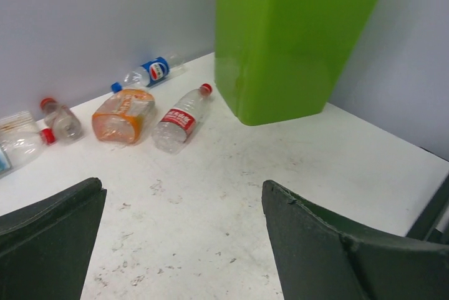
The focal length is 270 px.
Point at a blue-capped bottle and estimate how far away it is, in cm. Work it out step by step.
Location: (152, 71)
Endpoints: (143, 64), (152, 85)
Span in pixels = √((152 − 143)² + (85 − 64)²) = 23 px
Actual span ≈ 5.9 cm
Depth = focal length × actual span / span in pixels = 270 × 5.9 / 23 = 69.3 cm
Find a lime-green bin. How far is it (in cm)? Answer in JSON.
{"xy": [286, 40], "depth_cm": 49.5}
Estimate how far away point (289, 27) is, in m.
0.477
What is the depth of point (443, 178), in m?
0.537
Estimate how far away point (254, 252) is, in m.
0.427
